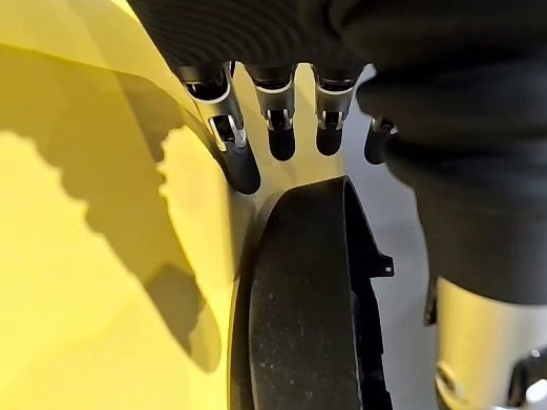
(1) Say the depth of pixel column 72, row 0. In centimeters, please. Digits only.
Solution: 9.9
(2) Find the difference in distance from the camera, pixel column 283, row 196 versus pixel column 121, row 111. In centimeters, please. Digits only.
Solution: 8.1
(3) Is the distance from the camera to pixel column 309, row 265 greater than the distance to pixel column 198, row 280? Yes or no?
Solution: yes
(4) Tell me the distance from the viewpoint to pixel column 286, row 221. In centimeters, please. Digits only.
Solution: 18.4
